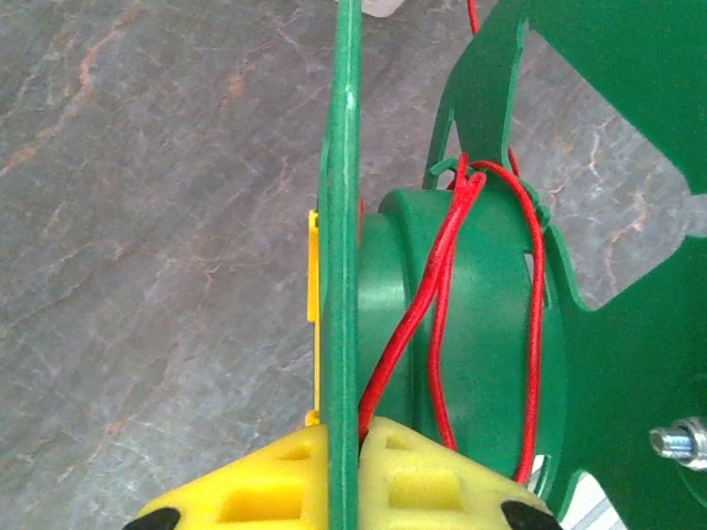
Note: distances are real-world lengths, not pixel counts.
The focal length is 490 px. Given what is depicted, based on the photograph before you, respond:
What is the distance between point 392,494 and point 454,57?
0.419m

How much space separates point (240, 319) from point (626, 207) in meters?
0.341

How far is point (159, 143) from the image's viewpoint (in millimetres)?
368

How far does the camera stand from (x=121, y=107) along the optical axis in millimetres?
369

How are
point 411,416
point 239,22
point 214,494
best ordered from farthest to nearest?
point 239,22, point 411,416, point 214,494

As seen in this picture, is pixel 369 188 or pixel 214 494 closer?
pixel 214 494

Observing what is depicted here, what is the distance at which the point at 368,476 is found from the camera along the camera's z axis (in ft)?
0.231

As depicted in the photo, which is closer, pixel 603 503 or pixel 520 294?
pixel 520 294

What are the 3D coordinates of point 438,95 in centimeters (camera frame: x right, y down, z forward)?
(7.2, -14.4, 41.1)

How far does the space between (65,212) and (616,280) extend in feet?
1.446

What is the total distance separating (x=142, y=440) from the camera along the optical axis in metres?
0.333

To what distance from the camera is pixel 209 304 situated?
35.5 cm

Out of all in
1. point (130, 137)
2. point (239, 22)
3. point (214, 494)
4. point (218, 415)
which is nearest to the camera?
point (214, 494)

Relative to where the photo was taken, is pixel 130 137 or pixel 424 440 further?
pixel 130 137

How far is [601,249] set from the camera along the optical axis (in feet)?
1.351

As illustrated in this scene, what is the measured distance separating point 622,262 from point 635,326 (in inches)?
13.96

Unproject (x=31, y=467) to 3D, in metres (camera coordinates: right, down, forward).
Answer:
(-0.218, 0.137, 0.320)

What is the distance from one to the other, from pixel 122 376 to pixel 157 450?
58mm

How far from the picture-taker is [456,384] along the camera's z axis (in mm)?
119

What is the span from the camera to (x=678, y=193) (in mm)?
432

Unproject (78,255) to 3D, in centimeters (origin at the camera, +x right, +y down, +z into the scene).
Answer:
(-20.0, -0.7, 34.6)

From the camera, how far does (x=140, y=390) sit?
338 mm
